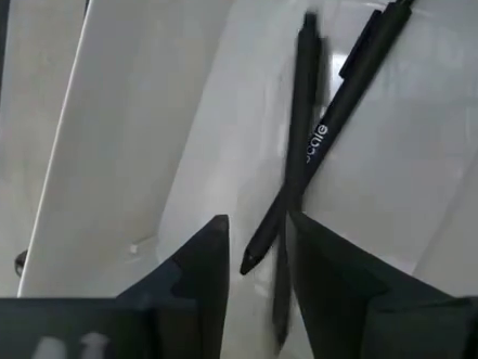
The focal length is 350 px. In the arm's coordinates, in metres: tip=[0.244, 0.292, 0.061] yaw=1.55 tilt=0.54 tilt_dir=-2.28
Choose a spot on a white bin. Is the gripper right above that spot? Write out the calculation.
White bin: pixel (168, 154)
Where the gripper would land: (299, 207)
Error right in the picture ≈ -0.067 m
Error up in the picture ≈ 0.026 m
Picture right, in the arm's axes = (cos(yaw), sin(yaw)) = (cos(1.55), sin(1.55)) = (0.021, 1.000)
Picture up, in the arm's axes = (-sin(yaw), cos(yaw)) = (-1.000, 0.021)
Move = error right × picture right + error up × picture up = -0.067 × (0.021, 1.000) + 0.026 × (-1.000, 0.021) = (-0.027, -0.066) m
Target = tip + move = (0.244, 0.292) + (-0.027, -0.066) = (0.217, 0.226) m
Length of the move = √((-0.027)² + (-0.066)²) = 0.071 m
Lined up (within 0.02 m)? 0.071 ≥ 0.02, so no
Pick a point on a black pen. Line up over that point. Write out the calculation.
Black pen: pixel (373, 51)
Where the gripper would land: (299, 207)
Error right in the picture ≈ 0.032 m
Error up in the picture ≈ 0.068 m
Picture right, in the arm's axes = (cos(yaw), sin(yaw)) = (cos(1.55), sin(1.55)) = (0.021, 1.000)
Picture up, in the arm's axes = (-sin(yaw), cos(yaw)) = (-1.000, 0.021)
Move = error right × picture right + error up × picture up = 0.032 × (0.021, 1.000) + 0.068 × (-1.000, 0.021) = (-0.067, 0.033) m
Target = tip + move = (0.244, 0.292) + (-0.067, 0.033) = (0.177, 0.325) m
Length of the move = √((-0.067)² + 0.033²) = 0.075 m
Lined up before the move (within 0.02 m)? 0.075 ≥ 0.02, so no
